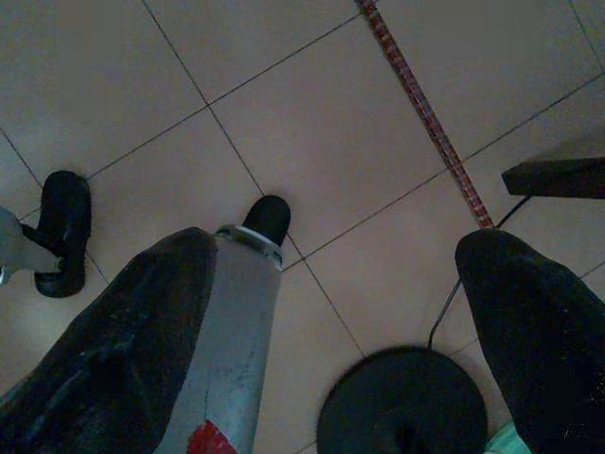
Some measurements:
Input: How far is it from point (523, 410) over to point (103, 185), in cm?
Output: 66.4 centimeters
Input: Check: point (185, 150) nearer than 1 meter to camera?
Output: Yes
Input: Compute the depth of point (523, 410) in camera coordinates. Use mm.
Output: 72 millimeters
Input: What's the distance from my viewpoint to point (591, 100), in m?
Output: 0.645 meters
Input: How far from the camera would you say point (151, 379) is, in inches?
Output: 2.6 inches
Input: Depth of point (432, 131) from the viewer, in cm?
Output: 63.9 centimeters
